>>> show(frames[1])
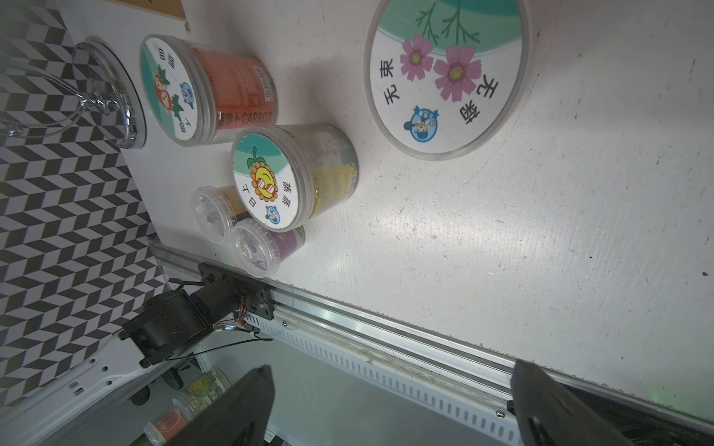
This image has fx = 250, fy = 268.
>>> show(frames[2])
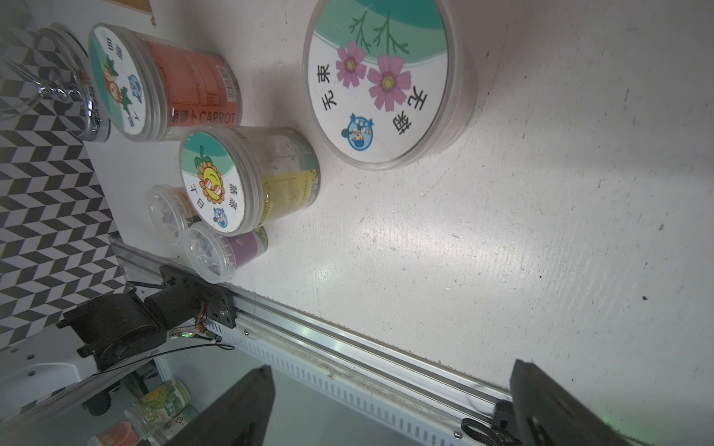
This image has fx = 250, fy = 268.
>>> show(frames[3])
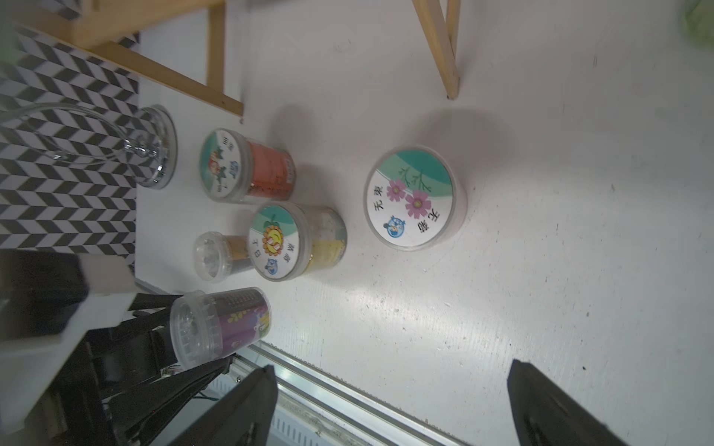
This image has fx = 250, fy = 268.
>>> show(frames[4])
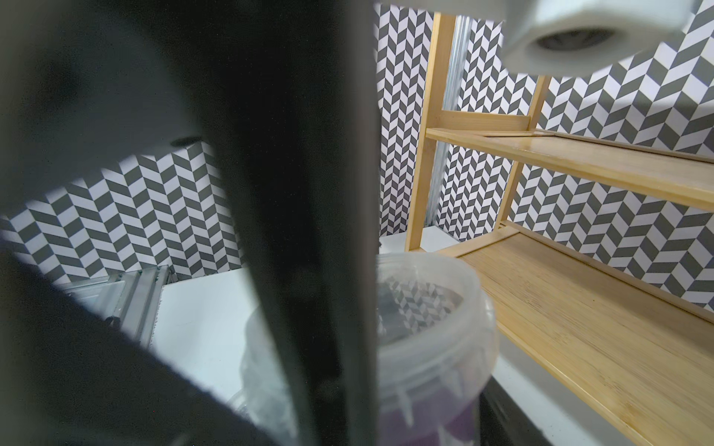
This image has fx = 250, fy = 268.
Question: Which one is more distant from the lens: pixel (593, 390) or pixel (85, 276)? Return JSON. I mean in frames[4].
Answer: {"result": "pixel (85, 276)"}

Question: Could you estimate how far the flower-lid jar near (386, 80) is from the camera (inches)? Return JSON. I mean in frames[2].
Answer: {"result_in": 5}

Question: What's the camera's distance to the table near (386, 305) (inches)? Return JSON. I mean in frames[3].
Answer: {"result_in": 12}

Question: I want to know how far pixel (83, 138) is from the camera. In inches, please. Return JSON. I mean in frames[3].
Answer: {"result_in": 19}

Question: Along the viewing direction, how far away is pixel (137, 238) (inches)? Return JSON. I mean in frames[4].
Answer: {"result_in": 18}

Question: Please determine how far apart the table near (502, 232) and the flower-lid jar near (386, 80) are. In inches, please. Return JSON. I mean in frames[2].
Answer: {"result_in": 6}

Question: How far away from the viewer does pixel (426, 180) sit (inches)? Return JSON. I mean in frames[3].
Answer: {"result_in": 8}

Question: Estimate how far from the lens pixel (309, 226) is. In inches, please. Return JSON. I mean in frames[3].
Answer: {"result_in": 10}

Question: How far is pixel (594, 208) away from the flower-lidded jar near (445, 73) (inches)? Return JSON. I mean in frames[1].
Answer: {"result_in": 6}

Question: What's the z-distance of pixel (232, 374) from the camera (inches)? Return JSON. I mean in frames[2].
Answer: {"result_in": 19}

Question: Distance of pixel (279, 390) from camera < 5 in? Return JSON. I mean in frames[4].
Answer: {"result": true}

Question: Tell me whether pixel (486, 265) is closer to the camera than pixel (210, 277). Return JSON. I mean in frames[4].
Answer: {"result": true}

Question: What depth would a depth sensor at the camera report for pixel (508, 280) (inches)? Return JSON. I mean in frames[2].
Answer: {"result_in": 8}

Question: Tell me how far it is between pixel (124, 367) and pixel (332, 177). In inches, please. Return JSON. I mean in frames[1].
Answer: {"result_in": 15}

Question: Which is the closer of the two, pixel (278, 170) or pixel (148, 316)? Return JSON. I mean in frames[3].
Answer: {"result": "pixel (148, 316)"}

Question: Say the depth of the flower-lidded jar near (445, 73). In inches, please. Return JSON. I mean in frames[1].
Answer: {"result_in": 5}

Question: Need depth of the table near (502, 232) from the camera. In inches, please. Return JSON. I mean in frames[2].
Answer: {"result_in": 8}

